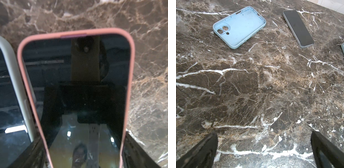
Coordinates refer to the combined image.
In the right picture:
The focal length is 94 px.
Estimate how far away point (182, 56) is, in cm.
19.7
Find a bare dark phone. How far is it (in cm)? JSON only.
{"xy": [298, 28], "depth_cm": 33.9}
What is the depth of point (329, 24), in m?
0.435
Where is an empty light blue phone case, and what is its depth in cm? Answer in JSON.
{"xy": [239, 27], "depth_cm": 26.3}
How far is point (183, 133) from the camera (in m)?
0.160
